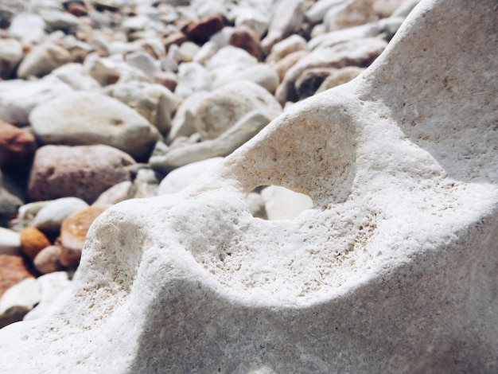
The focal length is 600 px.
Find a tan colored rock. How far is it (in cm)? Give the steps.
Pixel: (76, 234)
Opposite edges: (62, 264), (90, 206)
Apparent size = sqrt((90 - 62)**2 + (264 - 206)**2) = 64 px
Physical size ~ 4.2 cm
Depth = focal length * physical size / apparent size = 600 * 4.2 / 64 = 39.4 cm
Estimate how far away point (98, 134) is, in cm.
49.9
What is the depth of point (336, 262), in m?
0.24
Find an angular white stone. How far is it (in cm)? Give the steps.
Pixel: (93, 123)
Opposite edges: (31, 112), (157, 134)
Apparent size = sqrt((157 - 31)**2 + (134 - 112)**2) = 128 px
Physical size ~ 10.9 cm
Depth = focal length * physical size / apparent size = 600 * 10.9 / 128 = 51.1 cm
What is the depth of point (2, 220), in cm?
45.9
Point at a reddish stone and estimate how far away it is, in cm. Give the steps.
Pixel: (76, 171)
Opposite edges: (29, 178), (134, 162)
Apparent size = sqrt((134 - 29)**2 + (178 - 162)**2) = 106 px
Physical size ~ 8.2 cm
Depth = focal length * physical size / apparent size = 600 * 8.2 / 106 = 46.4 cm
